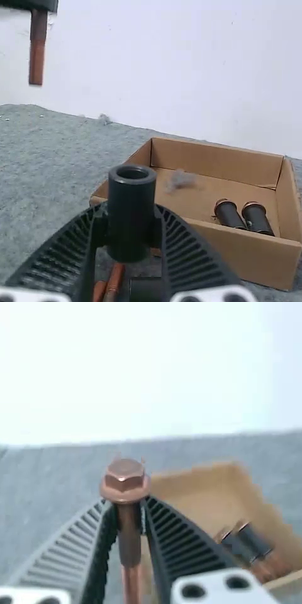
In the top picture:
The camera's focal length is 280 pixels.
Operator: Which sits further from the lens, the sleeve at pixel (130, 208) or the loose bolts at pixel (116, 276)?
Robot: The more distant is the loose bolts.
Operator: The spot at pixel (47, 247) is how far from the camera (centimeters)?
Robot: Estimated at 8.8 centimeters.
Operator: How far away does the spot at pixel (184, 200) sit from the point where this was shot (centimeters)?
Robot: Roughly 29.8 centimeters.
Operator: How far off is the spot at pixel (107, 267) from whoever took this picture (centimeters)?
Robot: About 21.6 centimeters from the camera.
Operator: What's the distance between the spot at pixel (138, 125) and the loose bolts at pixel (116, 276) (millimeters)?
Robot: Around 370 millimeters, point to point.
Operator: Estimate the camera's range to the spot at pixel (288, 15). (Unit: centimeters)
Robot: Depth: 36.6 centimeters.
